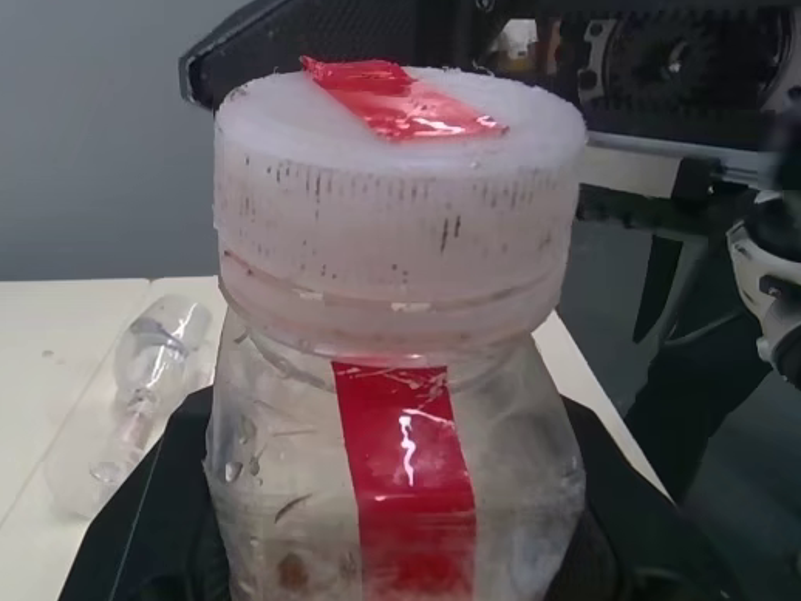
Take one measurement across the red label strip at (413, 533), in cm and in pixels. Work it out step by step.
True size ≈ 1.1 cm
Opposite edges: (361, 538), (476, 527)
Size in pixels = √((476 - 361)² + (538 - 527)²) = 116 px
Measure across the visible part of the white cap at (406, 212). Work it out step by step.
True size ≈ 3.6 cm
Opposite edges: (215, 212), (574, 212)
Size in pixels = 574 - 215 = 359 px
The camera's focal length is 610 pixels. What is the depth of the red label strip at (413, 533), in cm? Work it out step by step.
Distance = focal length × true size / size in pixels = 610 × 1.1 / 116 = 5.8 cm
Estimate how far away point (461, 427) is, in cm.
6.0
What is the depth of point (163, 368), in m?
0.405
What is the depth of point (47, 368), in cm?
48.8
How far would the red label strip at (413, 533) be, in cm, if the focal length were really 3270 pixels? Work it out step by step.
Distance = focal length × true size / size in pixels = 3270 × 1.1 / 116 = 31.0 cm
